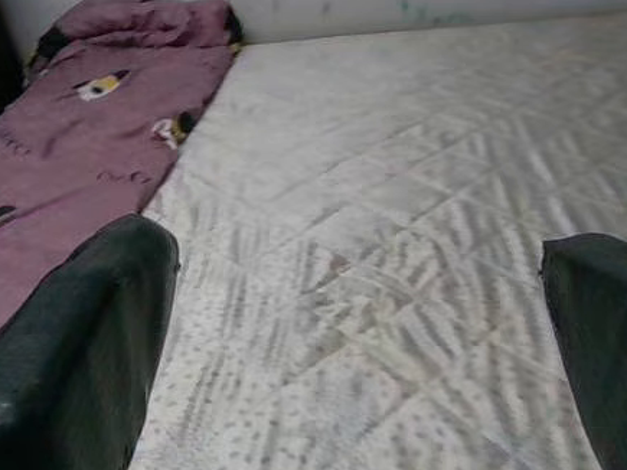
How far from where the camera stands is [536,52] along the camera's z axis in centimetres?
119.1

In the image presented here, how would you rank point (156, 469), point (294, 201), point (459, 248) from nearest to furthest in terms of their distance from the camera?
point (156, 469) < point (459, 248) < point (294, 201)

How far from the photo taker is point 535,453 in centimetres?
49.2

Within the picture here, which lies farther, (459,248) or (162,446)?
(459,248)

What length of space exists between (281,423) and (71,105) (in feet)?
2.898

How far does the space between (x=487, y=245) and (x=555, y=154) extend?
0.809 feet

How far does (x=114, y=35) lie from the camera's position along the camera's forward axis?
1.384 meters

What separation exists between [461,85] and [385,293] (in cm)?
58.3

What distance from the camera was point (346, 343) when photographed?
2.019ft

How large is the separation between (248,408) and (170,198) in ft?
1.404

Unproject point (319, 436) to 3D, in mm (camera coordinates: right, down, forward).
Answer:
(5, 180, 531)

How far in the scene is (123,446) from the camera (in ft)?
0.264

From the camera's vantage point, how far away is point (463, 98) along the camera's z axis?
3.443ft

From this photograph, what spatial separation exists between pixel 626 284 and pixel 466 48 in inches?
50.35

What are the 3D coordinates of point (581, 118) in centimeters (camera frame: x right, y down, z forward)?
(43.1, -18.6, 94.2)

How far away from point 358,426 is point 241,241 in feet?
1.079

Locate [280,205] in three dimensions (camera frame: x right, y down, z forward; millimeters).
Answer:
(-47, -42, 842)

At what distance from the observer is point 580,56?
1153mm

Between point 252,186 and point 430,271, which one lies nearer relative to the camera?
point 430,271

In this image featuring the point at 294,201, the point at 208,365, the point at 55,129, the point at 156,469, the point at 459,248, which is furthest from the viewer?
the point at 55,129

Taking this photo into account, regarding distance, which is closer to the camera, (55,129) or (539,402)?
(539,402)

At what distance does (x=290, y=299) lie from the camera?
0.682 metres

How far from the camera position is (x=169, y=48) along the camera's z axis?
53.13 inches
